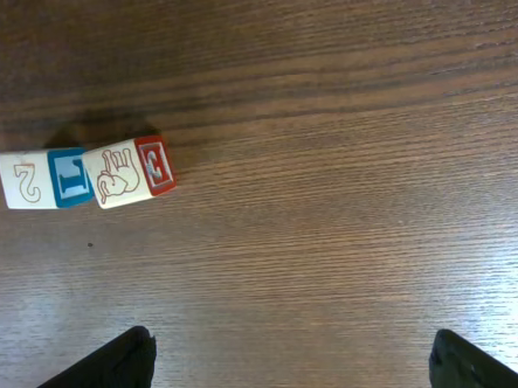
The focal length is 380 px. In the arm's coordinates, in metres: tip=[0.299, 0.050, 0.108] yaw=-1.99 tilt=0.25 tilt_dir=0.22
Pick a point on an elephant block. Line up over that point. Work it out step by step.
Elephant block: at (130, 172)
Spot straight below the gripper: (324, 225)
Offset right in the picture ≈ -0.094 m
Offset up in the picture ≈ 0.031 m
Picture right, in the arm's axes = (cos(yaw), sin(yaw)) = (cos(-1.99), sin(-1.99)) = (-0.407, -0.913)
Picture up, in the arm's axes = (-sin(yaw), cos(yaw)) = (0.913, -0.407)
Move = offset right · picture right + offset up · picture up = -0.094 · (-0.407, -0.913) + 0.031 · (0.913, -0.407) = (0.067, 0.073) m
Goal = tip + move = (0.299, 0.050) + (0.067, 0.073) = (0.366, 0.123) m
Distance to move = √(0.067² + 0.073²) = 0.099 m
Already lined up (within 0.02 m)? 0.099 ≥ 0.02, so no
